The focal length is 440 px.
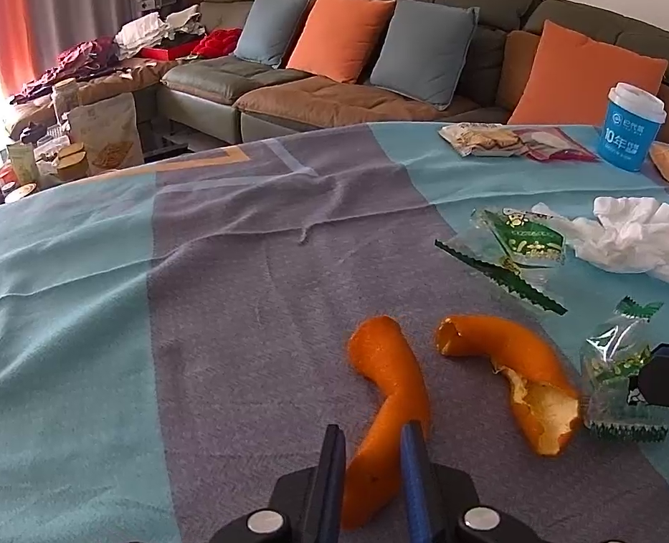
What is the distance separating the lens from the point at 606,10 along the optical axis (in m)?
1.134

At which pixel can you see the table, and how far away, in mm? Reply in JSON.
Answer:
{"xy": [29, 320], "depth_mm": 184}

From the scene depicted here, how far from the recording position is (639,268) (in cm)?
20.7

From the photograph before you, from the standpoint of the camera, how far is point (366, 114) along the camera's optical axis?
129.5 centimetres

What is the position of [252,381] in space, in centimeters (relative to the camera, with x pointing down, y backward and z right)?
(4.1, -16.4, -3.2)

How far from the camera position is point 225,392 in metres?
0.159

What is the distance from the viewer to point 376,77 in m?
1.570

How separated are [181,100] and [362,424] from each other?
82.40 inches

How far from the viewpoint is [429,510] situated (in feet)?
0.249

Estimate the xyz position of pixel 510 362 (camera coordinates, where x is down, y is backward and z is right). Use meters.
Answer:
(0.033, -0.152, 0.065)

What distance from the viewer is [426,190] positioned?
0.279m

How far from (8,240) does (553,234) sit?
0.332m

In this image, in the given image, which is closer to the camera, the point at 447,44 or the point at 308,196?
the point at 308,196

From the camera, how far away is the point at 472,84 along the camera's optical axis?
141.8cm

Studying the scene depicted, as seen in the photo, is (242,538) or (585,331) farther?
(585,331)

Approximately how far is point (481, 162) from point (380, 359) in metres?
0.226

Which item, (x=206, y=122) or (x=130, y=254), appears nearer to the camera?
(x=130, y=254)

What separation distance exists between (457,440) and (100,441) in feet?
0.432
